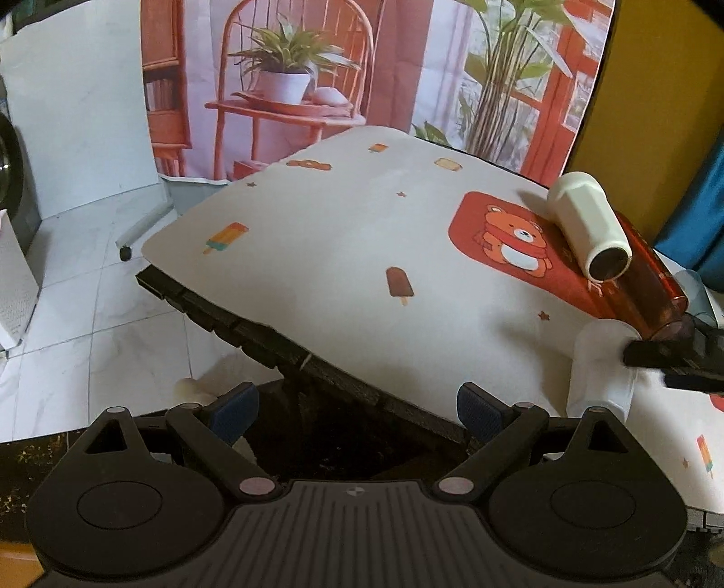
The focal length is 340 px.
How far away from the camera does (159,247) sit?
0.887ft

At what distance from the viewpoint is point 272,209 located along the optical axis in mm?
328

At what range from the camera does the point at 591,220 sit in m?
0.303

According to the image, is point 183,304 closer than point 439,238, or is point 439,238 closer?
point 183,304

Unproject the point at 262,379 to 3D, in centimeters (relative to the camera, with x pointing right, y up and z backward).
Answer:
(-22.8, -17.3, -76.2)

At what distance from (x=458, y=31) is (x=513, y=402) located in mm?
704

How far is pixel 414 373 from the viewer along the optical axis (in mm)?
217

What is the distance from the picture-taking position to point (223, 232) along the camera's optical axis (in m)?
0.293

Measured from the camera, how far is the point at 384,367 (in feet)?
0.715

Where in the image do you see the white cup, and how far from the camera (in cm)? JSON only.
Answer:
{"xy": [602, 367], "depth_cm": 18.3}

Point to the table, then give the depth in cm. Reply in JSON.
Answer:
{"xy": [362, 253], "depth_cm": 29.3}

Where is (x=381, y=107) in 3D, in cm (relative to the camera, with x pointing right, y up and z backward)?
(5.4, 46.2, -68.2)

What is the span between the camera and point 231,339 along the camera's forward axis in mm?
233

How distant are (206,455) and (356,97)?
803 millimetres

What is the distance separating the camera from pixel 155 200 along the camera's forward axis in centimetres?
119.6

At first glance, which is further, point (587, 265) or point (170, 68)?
point (170, 68)

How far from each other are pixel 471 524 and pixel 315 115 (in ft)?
2.818

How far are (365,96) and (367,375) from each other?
70.1 centimetres

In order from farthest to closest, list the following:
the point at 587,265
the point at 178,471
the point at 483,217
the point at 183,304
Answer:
the point at 483,217
the point at 587,265
the point at 183,304
the point at 178,471
